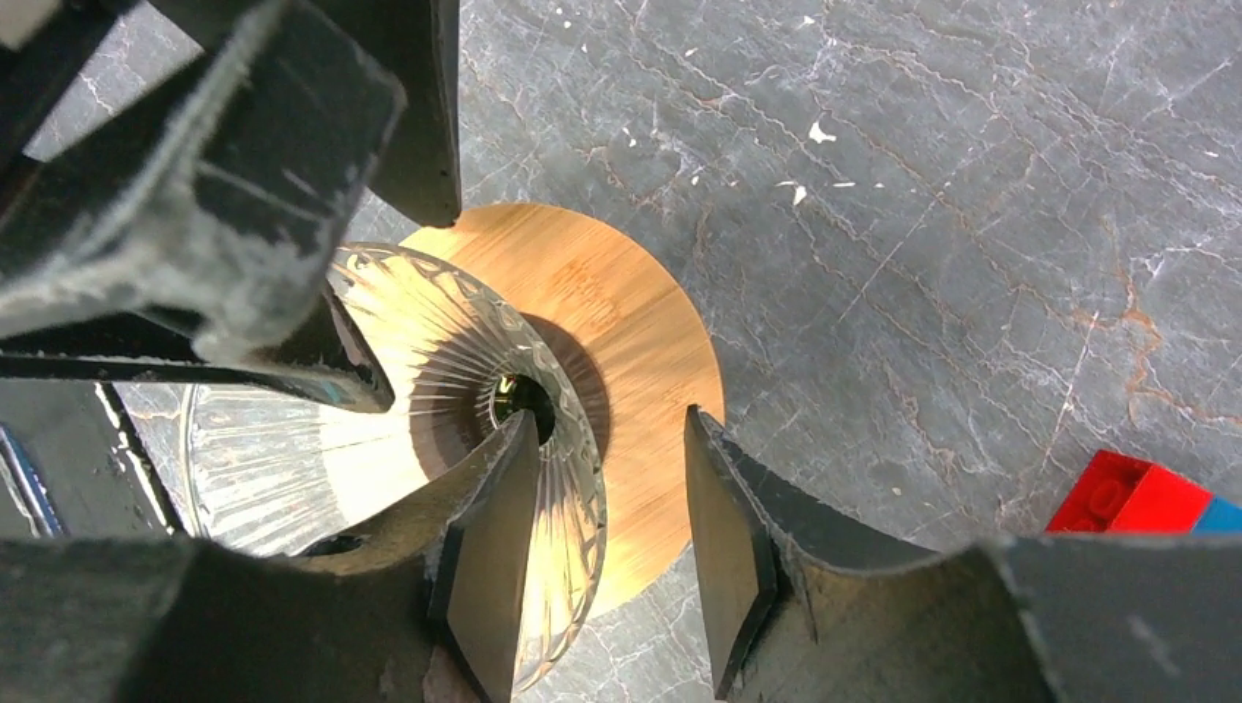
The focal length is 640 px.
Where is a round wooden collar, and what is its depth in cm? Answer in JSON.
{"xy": [605, 306], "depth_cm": 17.0}
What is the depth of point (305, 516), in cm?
18.2
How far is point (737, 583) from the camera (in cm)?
8.2
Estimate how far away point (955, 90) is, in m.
0.24
